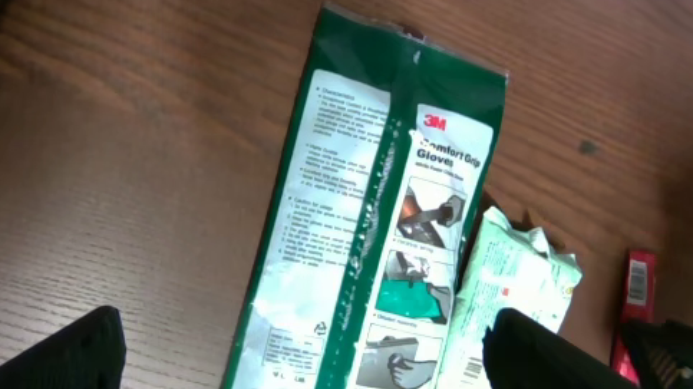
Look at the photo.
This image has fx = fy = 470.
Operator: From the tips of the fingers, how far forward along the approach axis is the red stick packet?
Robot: The red stick packet: 199 millimetres.
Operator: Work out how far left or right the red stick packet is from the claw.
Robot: Looks like 257 millimetres to the right.
